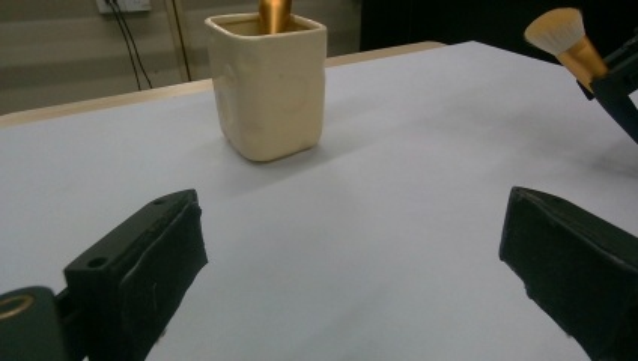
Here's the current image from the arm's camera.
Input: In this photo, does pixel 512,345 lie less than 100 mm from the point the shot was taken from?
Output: No
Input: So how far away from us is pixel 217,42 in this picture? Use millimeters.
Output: Approx. 247 mm
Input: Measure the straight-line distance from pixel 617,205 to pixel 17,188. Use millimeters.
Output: Approx. 481 mm
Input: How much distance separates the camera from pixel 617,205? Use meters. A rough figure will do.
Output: Approx. 0.26 m
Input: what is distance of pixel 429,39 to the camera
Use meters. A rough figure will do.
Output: Approx. 1.41 m
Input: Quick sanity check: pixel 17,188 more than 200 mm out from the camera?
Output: Yes
